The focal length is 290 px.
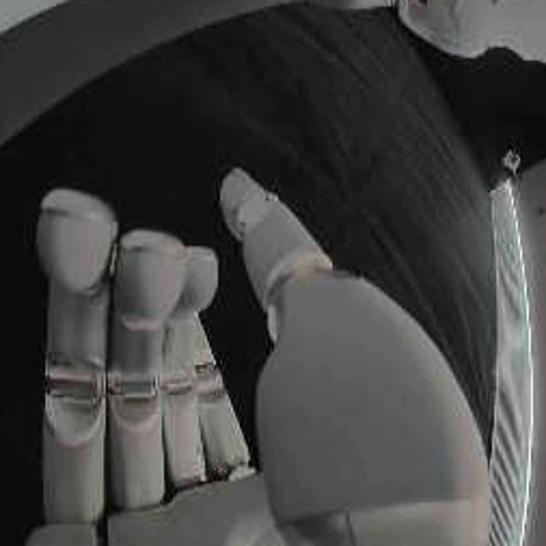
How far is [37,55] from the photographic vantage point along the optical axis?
0.575ft

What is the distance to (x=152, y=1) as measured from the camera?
0.831 ft

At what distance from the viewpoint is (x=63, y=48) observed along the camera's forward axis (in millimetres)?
198

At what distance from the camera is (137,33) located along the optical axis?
0.274 meters

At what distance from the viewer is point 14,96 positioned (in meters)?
0.179

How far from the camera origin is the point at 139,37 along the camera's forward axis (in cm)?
28.3

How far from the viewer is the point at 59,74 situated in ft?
0.708

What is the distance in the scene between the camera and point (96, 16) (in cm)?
20.5
